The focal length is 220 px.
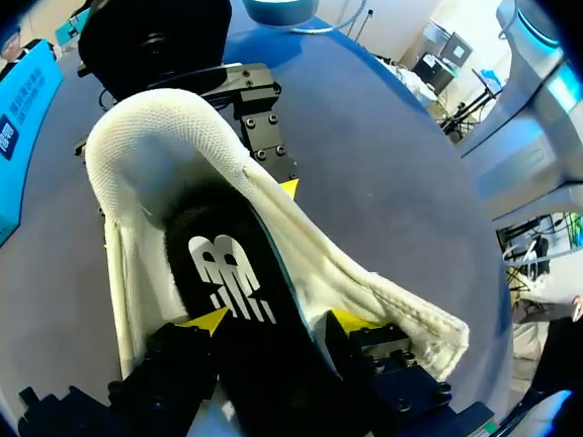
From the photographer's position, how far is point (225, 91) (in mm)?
97

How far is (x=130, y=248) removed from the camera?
6.2 centimetres

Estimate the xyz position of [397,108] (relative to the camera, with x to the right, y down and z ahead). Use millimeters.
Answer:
(161, -167, 264)

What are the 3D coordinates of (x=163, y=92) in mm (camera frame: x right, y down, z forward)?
(-35, -36, 44)

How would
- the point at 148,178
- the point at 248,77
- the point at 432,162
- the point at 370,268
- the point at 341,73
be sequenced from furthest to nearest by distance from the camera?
the point at 341,73
the point at 432,162
the point at 370,268
the point at 248,77
the point at 148,178

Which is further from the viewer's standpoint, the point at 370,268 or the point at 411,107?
the point at 411,107

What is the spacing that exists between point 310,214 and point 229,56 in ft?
0.840

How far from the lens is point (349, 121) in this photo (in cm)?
22.2

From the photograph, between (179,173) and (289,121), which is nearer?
(179,173)

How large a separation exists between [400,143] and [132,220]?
10.90 inches

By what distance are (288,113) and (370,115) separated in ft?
0.364

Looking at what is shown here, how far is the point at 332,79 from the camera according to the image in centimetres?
25.0

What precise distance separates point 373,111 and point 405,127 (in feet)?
0.172

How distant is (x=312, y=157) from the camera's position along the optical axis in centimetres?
19.1

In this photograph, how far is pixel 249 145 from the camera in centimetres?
11.5

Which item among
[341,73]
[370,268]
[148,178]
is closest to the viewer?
[148,178]

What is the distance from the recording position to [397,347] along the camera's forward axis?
0.218 feet

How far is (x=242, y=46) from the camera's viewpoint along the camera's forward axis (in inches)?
9.68

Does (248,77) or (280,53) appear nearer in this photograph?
(248,77)

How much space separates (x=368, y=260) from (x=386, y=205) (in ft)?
0.194

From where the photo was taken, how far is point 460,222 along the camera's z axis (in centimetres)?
21.9

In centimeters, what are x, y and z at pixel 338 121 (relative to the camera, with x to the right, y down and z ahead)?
(5.3, -10.8, 21.8)

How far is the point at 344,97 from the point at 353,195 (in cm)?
14.5
